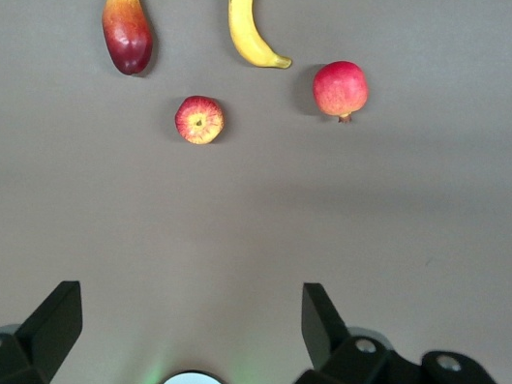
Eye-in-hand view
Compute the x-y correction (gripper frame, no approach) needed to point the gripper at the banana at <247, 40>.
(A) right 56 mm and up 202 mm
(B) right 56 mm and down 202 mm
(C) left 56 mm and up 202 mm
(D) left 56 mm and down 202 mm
A
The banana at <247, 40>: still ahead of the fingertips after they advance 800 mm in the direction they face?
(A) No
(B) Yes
A
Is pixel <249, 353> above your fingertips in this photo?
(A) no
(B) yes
A
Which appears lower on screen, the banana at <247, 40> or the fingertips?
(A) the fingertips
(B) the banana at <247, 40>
A
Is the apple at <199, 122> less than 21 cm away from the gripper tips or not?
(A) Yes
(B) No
B
